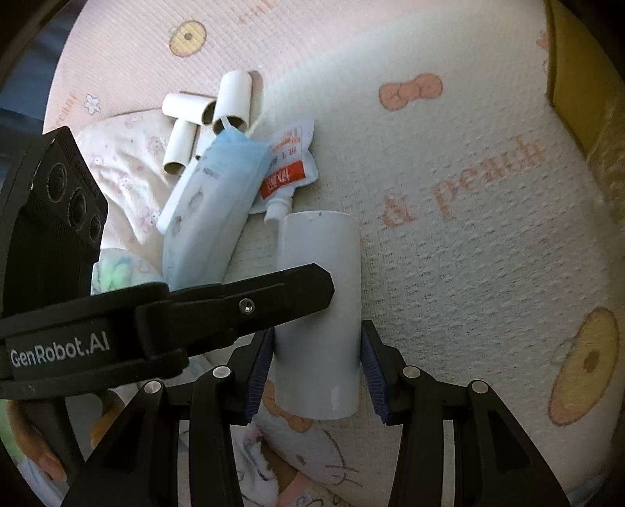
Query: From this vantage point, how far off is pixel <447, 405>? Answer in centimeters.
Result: 6.1 centimeters, roughly.
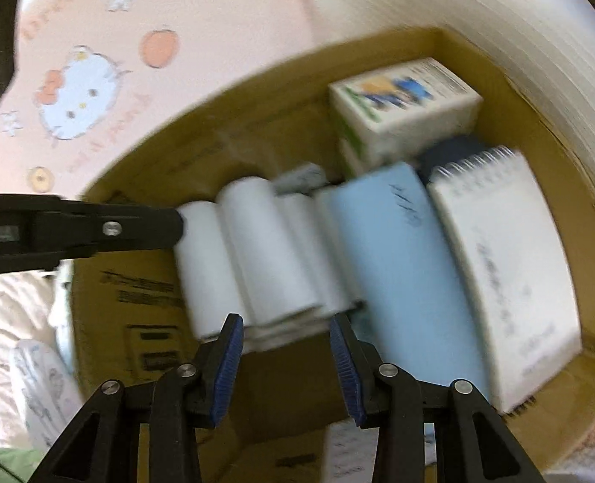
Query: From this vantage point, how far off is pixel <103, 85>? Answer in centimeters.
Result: 29.5 centimeters, roughly.
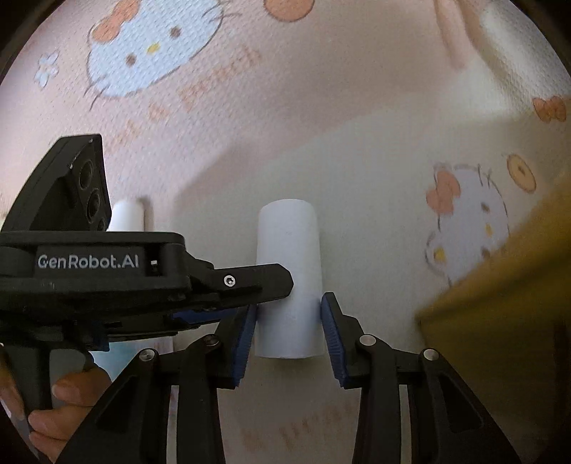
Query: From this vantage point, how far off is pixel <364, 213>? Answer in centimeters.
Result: 16.5 centimeters, roughly.
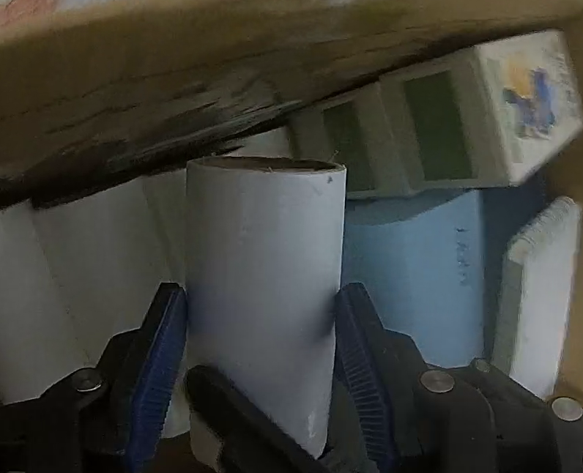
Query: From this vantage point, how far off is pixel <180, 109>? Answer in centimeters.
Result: 10.5 centimeters, roughly.
